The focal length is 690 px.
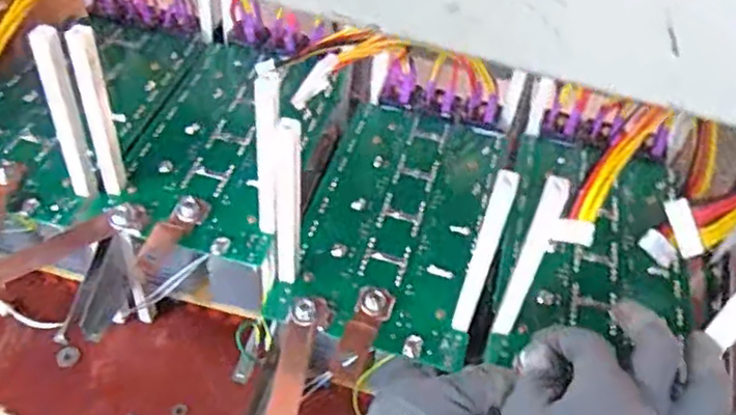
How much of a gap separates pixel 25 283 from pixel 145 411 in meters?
0.17

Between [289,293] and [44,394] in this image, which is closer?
[289,293]

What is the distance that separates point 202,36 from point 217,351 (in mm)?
284

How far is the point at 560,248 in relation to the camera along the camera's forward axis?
489 millimetres

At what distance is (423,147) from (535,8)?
1.260 ft

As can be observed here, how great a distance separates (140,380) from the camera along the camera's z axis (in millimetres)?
580

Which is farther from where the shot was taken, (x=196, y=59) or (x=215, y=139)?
(x=196, y=59)

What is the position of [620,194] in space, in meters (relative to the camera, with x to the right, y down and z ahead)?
(0.198, -0.010, 0.540)

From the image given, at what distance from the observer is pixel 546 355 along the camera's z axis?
1.299 ft

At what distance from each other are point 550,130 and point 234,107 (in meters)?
0.26

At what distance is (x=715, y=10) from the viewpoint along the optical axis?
155mm

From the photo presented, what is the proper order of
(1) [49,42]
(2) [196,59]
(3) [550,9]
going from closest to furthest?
(3) [550,9], (1) [49,42], (2) [196,59]

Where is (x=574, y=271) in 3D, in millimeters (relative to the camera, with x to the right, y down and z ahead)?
(144, 45, 482)

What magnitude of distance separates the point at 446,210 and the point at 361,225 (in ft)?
0.22

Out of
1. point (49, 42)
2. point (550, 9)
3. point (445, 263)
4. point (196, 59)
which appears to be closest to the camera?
point (550, 9)

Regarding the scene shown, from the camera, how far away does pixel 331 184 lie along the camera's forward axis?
52.0cm

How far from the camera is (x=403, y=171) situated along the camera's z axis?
534 mm

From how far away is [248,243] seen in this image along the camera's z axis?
472 mm

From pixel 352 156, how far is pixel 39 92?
10.41 inches

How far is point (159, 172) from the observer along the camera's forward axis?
1.677 feet

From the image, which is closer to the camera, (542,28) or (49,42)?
(542,28)

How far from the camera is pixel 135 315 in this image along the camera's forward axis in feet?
1.99

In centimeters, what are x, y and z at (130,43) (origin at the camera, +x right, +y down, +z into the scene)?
(-21.6, -14.9, 62.7)
